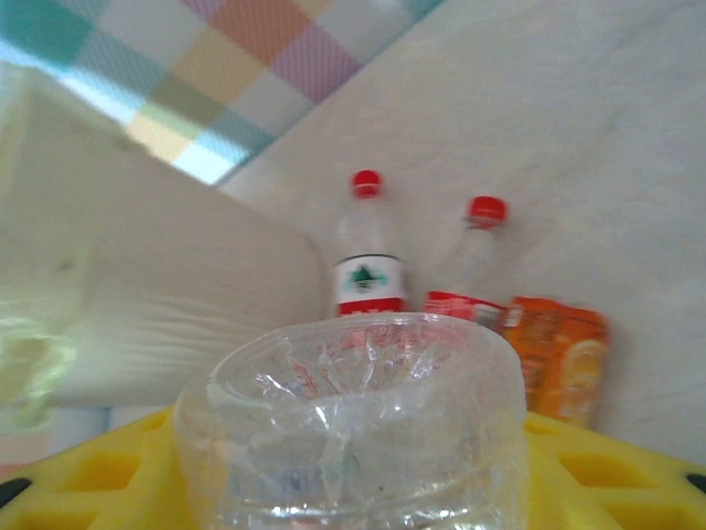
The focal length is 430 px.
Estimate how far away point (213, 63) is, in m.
0.55
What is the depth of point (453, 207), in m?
0.40
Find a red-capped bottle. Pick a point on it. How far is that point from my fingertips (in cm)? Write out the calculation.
Where the fingertips would meet: pixel (354, 430), depth ~ 9.3 cm
Red-capped bottle: pixel (368, 273), depth ~ 36.8 cm
Forward = object depth - fingertip depth = 36.8 - 9.3 = 27.5 cm
Right of the fingertips ~ 1.6 cm
Down from the fingertips ~ -2.9 cm
Straight-line distance = sqrt(forward**2 + right**2 + down**2) = sqrt(27.5**2 + 1.6**2 + (-2.9)**2) = 27.7 cm
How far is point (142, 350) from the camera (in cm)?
33.6
